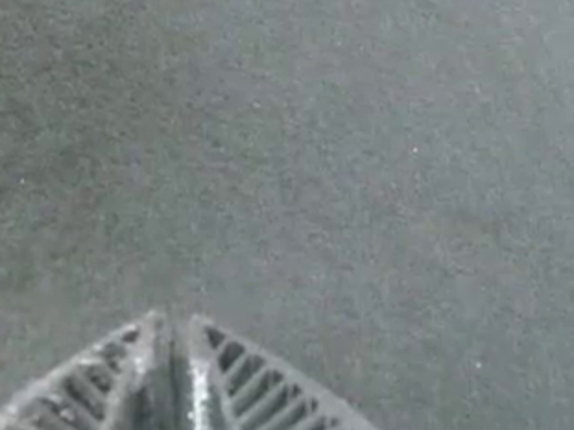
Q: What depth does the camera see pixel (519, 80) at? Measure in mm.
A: 290 mm
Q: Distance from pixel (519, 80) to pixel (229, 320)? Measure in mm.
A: 148 mm
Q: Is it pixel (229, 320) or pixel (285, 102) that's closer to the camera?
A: pixel (229, 320)
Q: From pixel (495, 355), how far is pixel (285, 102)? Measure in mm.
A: 93 mm
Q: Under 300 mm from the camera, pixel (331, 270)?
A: yes
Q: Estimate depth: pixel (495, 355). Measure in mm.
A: 231 mm
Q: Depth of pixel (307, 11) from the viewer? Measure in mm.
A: 267 mm
